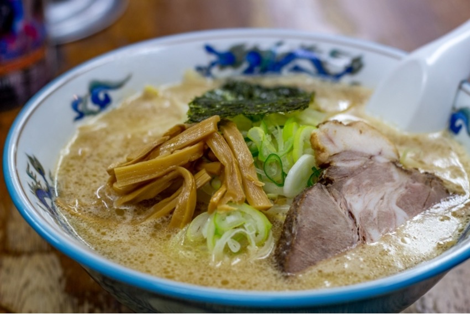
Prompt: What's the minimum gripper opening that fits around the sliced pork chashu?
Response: 2.5 in

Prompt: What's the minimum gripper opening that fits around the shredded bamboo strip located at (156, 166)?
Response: 0.3 in

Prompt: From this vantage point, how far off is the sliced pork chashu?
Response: 12.5 in

